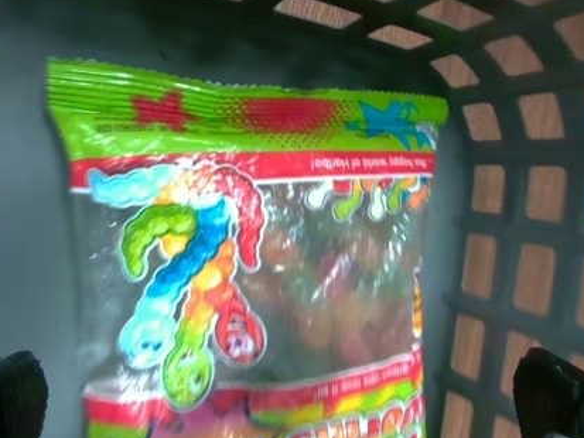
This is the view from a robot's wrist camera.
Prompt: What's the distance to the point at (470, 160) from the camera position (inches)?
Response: 7.4 inches

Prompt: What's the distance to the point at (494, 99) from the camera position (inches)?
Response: 6.7 inches

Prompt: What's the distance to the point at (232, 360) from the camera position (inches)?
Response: 5.5 inches

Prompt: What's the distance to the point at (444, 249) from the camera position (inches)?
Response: 7.4 inches

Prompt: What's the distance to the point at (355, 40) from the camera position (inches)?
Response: 6.0 inches

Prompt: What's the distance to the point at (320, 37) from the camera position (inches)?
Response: 5.9 inches

